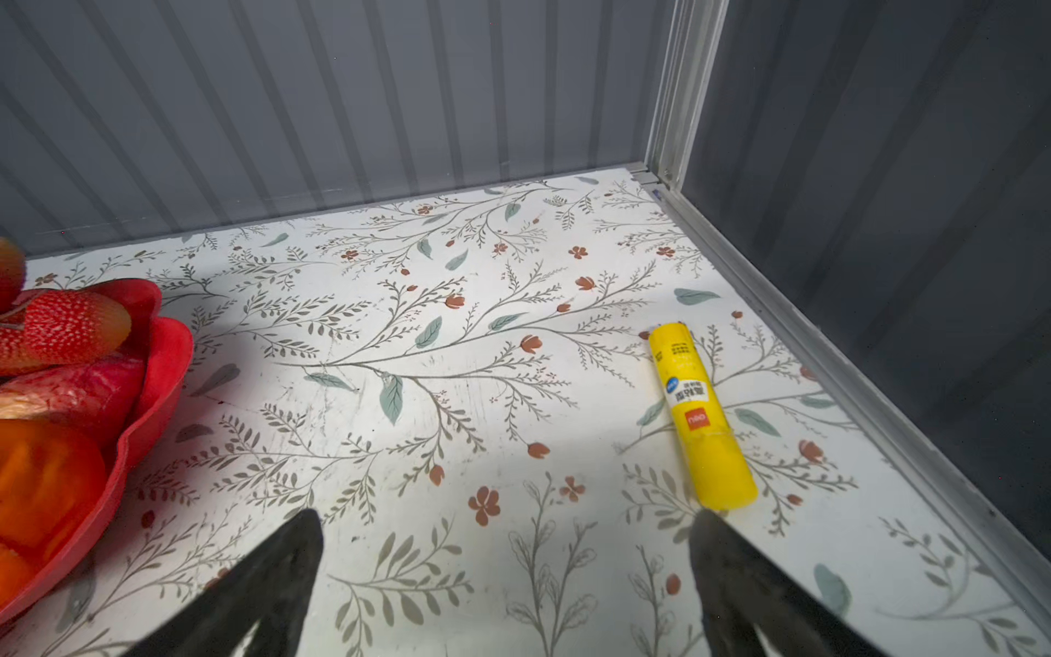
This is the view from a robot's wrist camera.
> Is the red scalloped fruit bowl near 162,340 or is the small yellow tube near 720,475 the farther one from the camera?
My answer is the red scalloped fruit bowl.
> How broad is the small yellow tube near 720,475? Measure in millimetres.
roughly 24 millimeters
